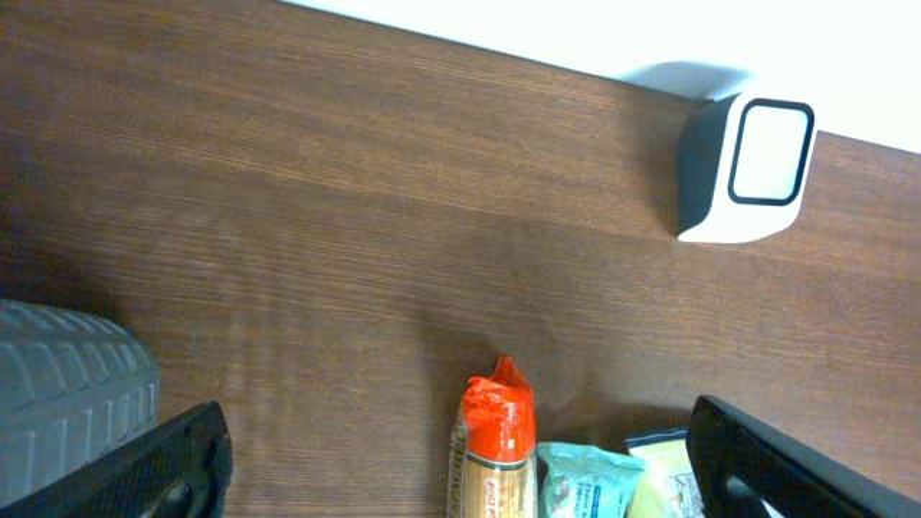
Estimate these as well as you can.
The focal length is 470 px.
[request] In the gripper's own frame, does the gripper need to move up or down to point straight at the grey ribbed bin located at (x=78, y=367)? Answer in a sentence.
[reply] Move the gripper down.
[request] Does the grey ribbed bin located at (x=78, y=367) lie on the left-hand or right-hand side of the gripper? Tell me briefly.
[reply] Left, judging by the image.
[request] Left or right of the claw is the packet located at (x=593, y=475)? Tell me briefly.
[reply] Looks like right.
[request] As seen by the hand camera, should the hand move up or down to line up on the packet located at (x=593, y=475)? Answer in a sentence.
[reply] Camera frame says down.
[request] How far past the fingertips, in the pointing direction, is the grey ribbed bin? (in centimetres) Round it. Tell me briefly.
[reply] Roughly 11 cm.
